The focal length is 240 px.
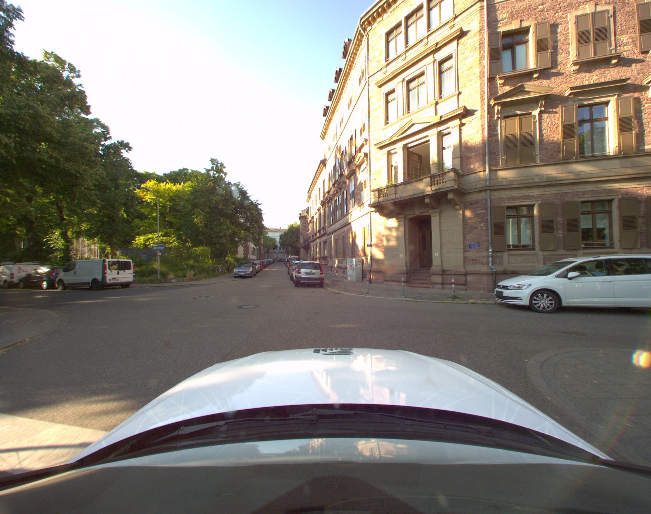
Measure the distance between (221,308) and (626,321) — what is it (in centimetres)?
1093

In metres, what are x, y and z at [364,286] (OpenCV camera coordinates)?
(1.97, 1.80, 14.12)

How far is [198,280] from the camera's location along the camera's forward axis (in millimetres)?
20096

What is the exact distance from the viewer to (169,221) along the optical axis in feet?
135

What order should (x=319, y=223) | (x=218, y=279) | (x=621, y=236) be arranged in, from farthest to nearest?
(x=319, y=223)
(x=218, y=279)
(x=621, y=236)

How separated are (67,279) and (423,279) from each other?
22.2m

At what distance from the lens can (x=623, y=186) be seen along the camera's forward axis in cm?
975

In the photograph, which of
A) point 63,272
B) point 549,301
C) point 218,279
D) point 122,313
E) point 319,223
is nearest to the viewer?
point 549,301

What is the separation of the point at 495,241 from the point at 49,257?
130 feet

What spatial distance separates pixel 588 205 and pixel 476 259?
5130 millimetres

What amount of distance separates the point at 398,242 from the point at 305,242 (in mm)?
43769

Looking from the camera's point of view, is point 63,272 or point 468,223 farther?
point 63,272

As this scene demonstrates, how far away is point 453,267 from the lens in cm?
1187

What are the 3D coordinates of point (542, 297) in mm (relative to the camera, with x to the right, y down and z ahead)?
(6235, 1216, 7151)

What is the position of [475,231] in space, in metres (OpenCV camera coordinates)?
(6.73, -1.11, 11.28)

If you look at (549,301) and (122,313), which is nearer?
(549,301)

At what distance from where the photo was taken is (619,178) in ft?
31.9

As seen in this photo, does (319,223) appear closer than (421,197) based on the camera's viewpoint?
No

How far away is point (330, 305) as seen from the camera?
8.09m

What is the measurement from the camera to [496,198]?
429 inches

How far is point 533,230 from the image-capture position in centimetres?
1065

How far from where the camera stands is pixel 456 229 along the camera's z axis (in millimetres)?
11794

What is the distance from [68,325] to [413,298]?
1120 cm
